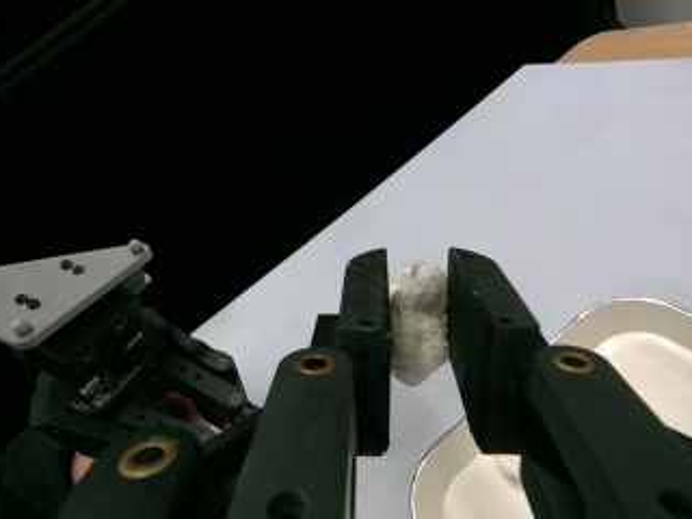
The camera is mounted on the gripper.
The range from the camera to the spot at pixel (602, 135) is 35.1 cm.
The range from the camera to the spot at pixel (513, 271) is 30.1 cm.
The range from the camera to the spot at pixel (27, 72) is 96.1 cm.
